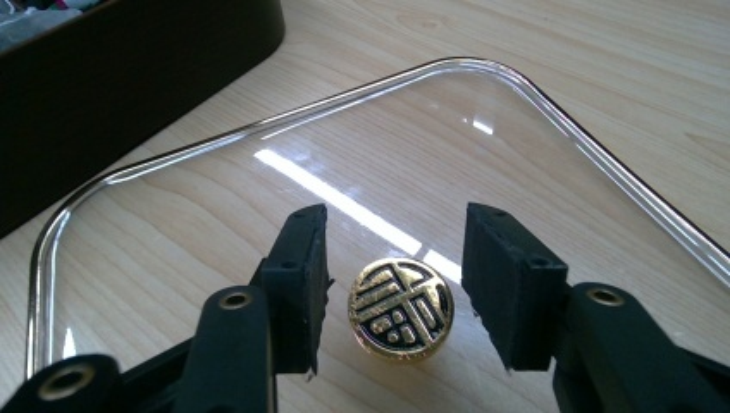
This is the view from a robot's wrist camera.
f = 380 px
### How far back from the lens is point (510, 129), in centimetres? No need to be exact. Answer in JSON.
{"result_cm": 19}

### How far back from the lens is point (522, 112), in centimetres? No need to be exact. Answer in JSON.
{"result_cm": 20}

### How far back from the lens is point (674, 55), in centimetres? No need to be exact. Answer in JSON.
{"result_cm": 22}

